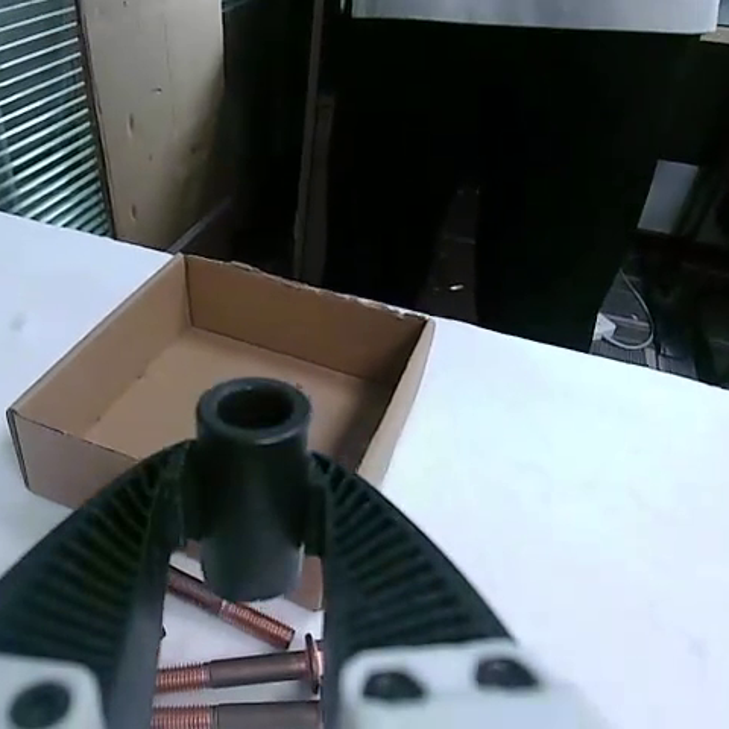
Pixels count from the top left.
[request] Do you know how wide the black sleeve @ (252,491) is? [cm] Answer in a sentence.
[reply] The width across the black sleeve @ (252,491) works out to 2.5cm.
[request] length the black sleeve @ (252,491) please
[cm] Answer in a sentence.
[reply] Based on the photo, the length of the black sleeve @ (252,491) is estimated at 4.5cm.
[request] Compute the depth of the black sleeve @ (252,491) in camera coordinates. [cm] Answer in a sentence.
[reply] Measured from the camera, the black sleeve @ (252,491) is 12.4cm away.
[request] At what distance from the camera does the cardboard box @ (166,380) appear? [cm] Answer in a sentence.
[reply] The cardboard box @ (166,380) sits 38.8cm from the camera.
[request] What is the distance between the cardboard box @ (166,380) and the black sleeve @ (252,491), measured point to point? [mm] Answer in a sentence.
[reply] From the cardboard box @ (166,380) to the black sleeve @ (252,491) it is 271mm.
